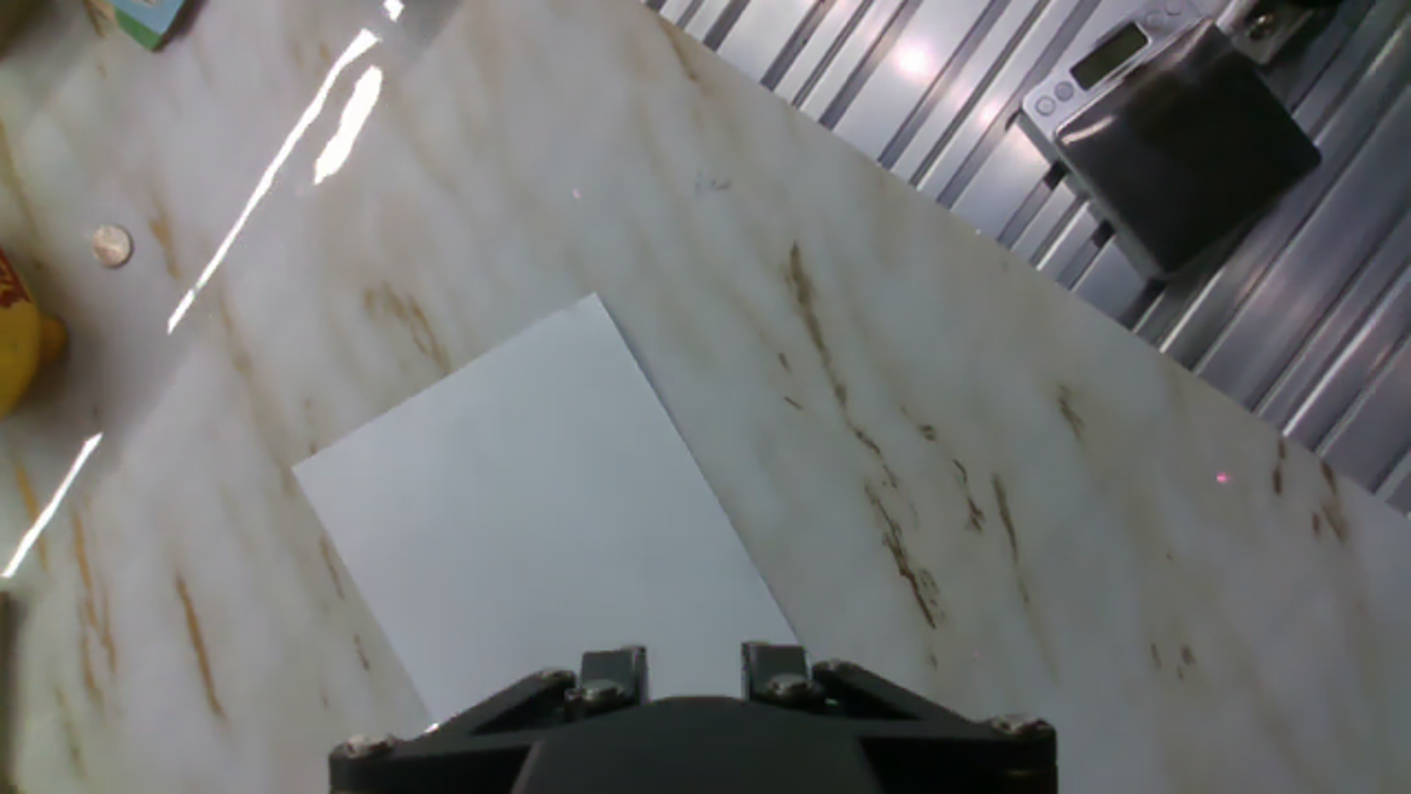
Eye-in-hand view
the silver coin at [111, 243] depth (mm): 594
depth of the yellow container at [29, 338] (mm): 549
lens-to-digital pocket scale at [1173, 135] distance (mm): 525
